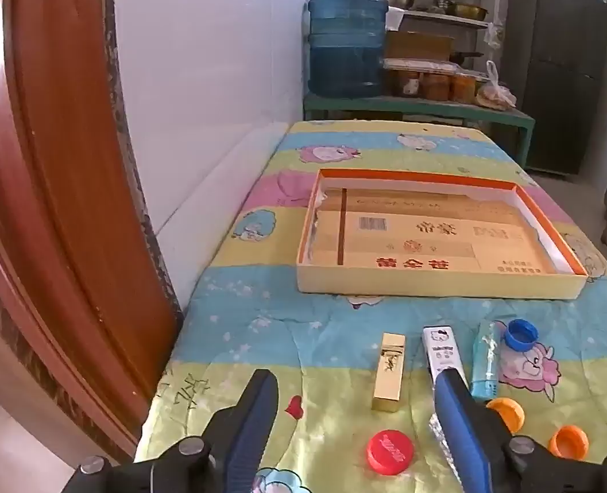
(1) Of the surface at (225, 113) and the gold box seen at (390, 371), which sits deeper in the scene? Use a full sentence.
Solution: Depth comparison of the surface at (225, 113) and the gold box seen at (390, 371): the farther is the surface at (225, 113).
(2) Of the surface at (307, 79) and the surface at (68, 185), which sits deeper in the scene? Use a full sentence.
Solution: Depth comparison of the surface at (307, 79) and the surface at (68, 185): the farther is the surface at (307, 79).
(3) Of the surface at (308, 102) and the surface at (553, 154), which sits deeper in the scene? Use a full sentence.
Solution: Depth comparison of the surface at (308, 102) and the surface at (553, 154): the farther is the surface at (553, 154).
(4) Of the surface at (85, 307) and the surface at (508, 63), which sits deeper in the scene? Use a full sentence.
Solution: Depth comparison of the surface at (85, 307) and the surface at (508, 63): the farther is the surface at (508, 63).
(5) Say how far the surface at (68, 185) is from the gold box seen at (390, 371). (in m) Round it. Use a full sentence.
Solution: The distance separating the surface at (68, 185) and the gold box seen at (390, 371) is roughly 0.25 m.
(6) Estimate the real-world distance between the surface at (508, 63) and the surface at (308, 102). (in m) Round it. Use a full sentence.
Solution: The surface at (508, 63) and the surface at (308, 102) are 1.57 m apart.
